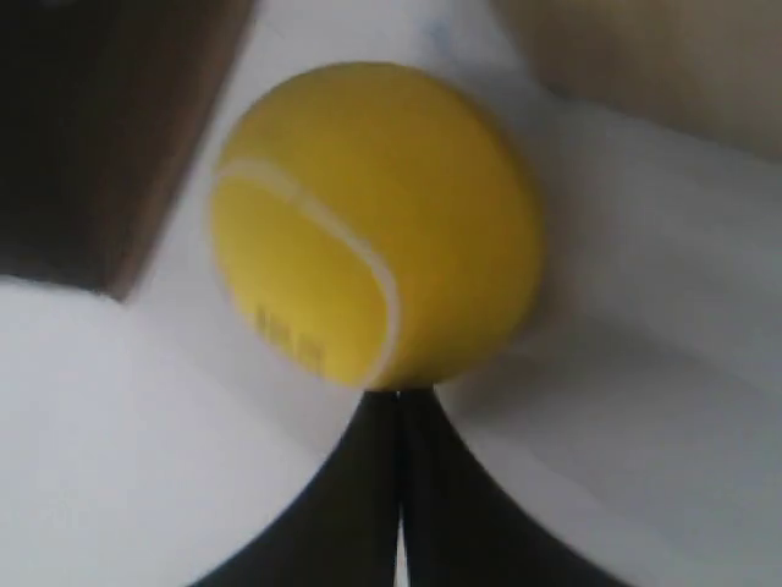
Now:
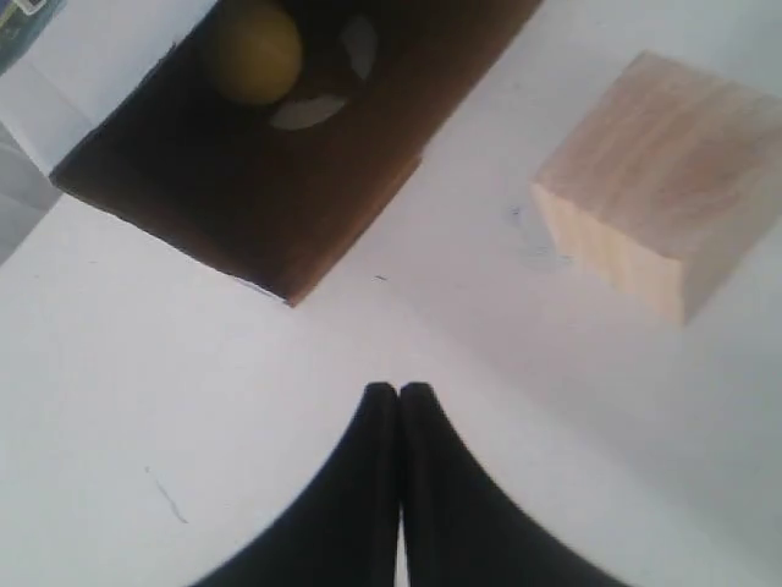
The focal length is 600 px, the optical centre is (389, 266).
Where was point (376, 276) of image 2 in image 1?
hidden
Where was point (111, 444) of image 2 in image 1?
out of view
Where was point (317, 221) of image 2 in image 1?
[154, 172]
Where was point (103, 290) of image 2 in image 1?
out of view
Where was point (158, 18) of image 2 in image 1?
out of view
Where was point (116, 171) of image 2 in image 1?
out of view
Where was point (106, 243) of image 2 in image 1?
out of view
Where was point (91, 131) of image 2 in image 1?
out of view
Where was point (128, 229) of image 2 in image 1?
out of view
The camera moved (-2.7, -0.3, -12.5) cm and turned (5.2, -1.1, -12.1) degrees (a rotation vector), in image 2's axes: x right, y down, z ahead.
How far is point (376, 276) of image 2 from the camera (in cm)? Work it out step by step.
Match in image 1: hidden, so can't triangulate
Depth by eye ≈ 30.2 cm
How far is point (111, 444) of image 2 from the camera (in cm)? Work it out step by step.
Match in image 1: out of view, so can't triangulate
Depth by eye ≈ 33.0 cm
